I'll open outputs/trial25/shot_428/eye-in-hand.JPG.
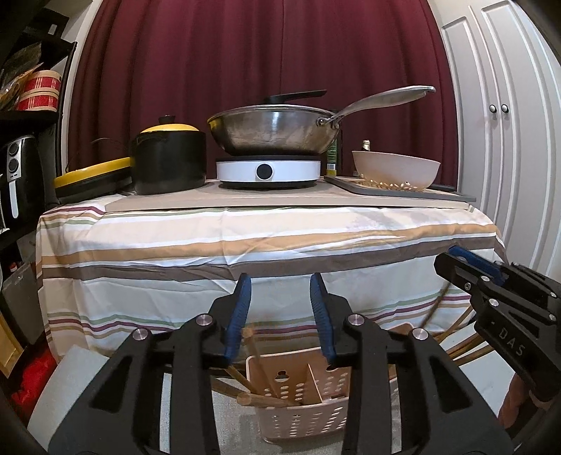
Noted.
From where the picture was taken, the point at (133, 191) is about 50 cm away.
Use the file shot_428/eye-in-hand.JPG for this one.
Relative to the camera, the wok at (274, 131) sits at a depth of 38 cm.
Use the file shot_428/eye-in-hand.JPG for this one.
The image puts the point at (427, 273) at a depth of 36 cm.
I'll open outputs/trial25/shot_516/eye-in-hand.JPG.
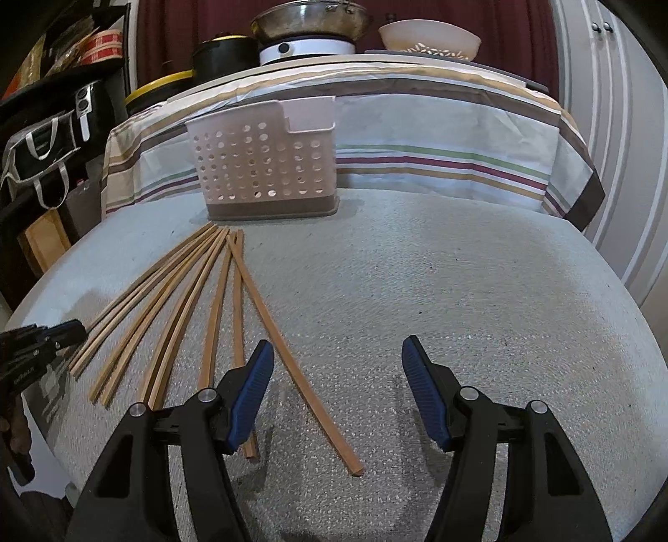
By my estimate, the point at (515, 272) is 21 cm from the camera.
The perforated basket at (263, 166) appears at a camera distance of 27 cm.
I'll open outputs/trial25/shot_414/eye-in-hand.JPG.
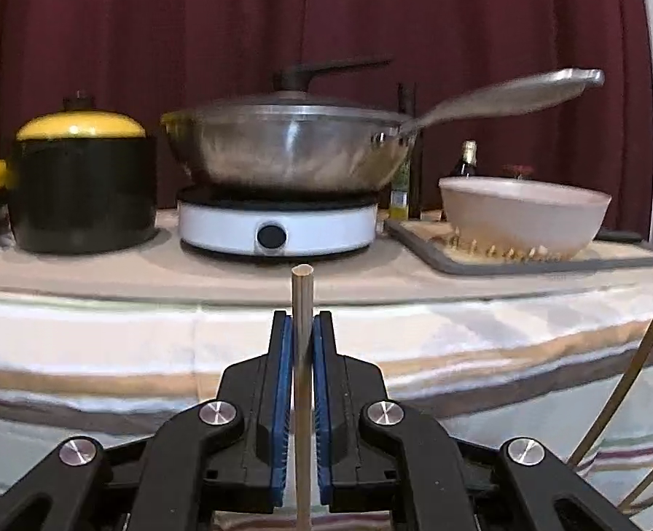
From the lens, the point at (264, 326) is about 41 cm away.
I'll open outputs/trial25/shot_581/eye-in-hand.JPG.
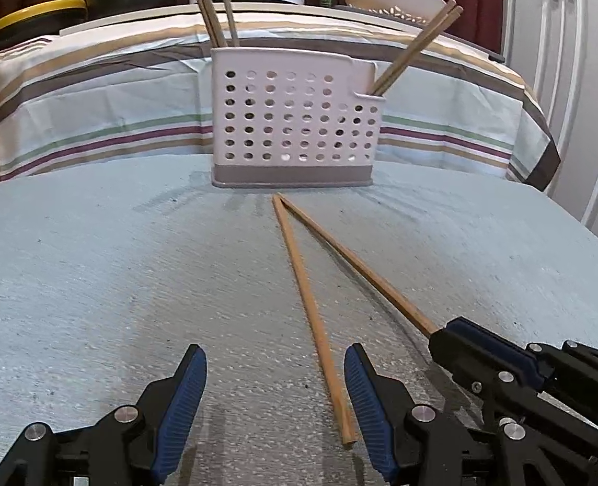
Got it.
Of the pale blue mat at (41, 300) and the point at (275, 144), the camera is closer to the pale blue mat at (41, 300).
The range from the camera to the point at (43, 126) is 42 cm.
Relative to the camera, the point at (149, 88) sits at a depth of 44 cm.
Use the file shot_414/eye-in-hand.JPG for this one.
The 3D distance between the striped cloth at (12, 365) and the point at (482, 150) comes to 88 cm.
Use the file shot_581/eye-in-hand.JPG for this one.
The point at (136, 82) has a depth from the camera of 43 cm.
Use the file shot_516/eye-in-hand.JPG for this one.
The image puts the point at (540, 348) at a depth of 14 cm.
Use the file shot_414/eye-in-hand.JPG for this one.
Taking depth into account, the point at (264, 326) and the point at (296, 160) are 16 cm apart.
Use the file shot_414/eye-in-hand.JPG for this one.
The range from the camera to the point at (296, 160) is 44 cm.
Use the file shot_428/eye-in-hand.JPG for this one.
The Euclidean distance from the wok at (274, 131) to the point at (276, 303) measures 31 cm.
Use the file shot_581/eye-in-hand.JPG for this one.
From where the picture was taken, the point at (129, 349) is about 15 cm away.
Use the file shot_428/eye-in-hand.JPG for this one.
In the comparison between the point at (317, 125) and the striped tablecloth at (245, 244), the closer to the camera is the striped tablecloth at (245, 244).
